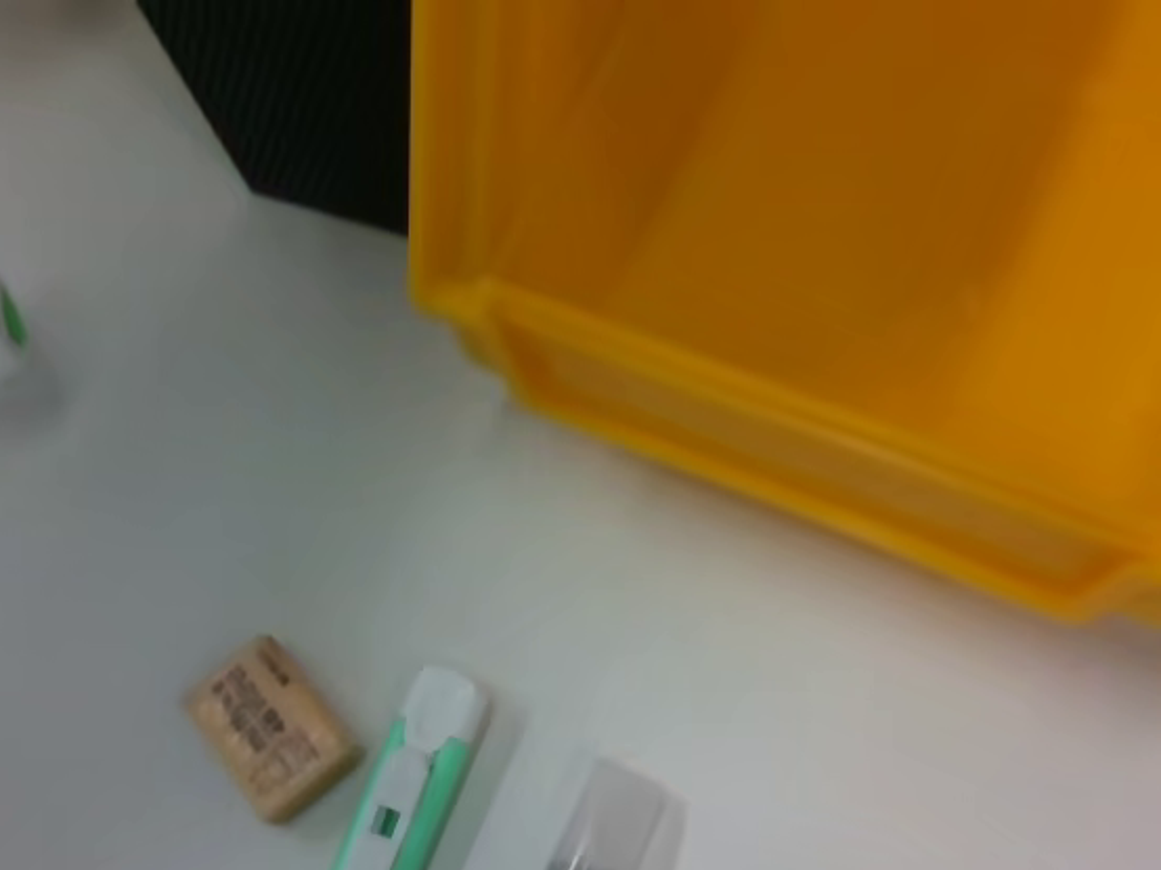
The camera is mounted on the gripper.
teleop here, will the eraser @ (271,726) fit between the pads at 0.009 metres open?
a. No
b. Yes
a
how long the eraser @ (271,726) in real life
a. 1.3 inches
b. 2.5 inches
a
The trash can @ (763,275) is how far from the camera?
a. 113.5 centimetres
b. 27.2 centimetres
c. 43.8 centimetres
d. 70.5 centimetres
b
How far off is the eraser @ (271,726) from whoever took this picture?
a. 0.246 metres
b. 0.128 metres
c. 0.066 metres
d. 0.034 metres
a
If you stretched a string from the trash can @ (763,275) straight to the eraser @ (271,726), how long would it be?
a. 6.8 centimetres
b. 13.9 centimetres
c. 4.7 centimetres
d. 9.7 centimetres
b
